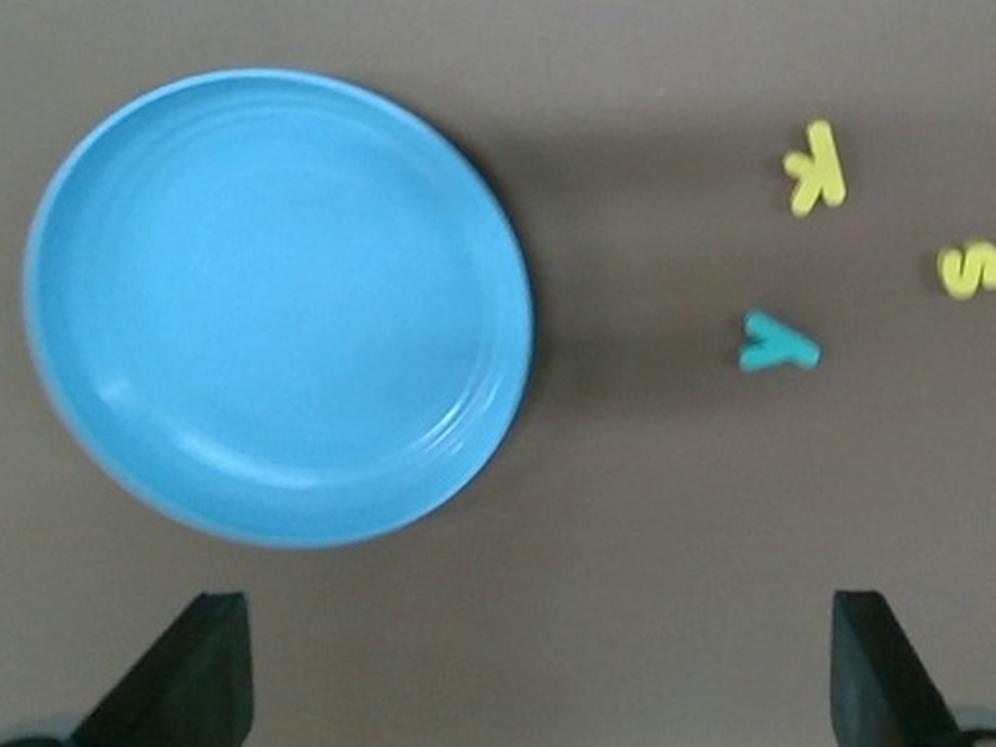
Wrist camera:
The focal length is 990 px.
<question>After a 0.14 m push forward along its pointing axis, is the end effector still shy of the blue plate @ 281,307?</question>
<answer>Yes</answer>
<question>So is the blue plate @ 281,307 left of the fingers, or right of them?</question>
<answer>Left</answer>
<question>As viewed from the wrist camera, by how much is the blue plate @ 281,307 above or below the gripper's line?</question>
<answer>Up by 0.014 m</answer>
